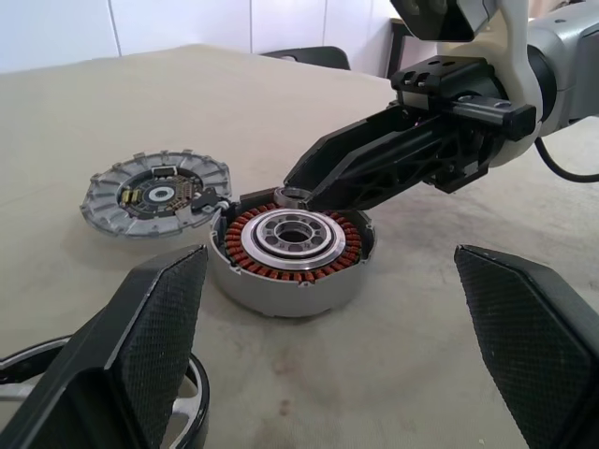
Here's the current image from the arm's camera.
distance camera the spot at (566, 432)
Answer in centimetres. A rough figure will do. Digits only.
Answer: 6
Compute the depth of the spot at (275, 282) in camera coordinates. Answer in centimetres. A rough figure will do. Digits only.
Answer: 17
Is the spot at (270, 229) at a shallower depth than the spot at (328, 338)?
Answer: No.
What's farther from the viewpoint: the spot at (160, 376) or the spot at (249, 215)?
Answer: spot at (249, 215)
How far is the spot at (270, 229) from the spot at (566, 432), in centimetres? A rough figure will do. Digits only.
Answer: 16
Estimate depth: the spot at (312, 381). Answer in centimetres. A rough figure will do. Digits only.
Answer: 16
